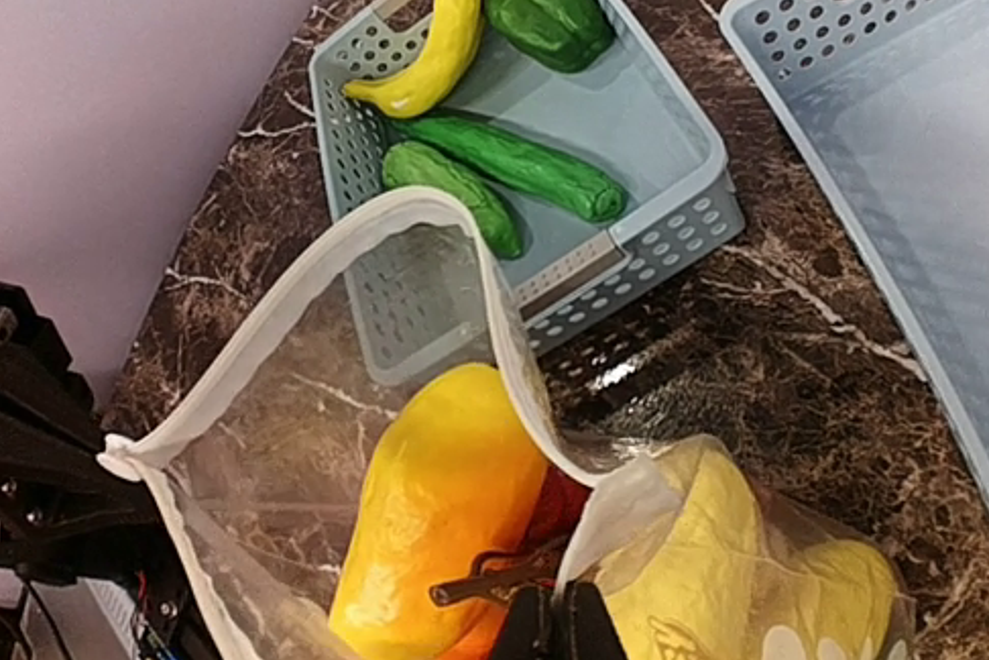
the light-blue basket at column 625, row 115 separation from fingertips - 37.4 cm.
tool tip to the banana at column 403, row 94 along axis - 42.2 cm.
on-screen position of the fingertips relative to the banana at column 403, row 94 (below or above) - Below.
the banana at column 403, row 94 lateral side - Left.
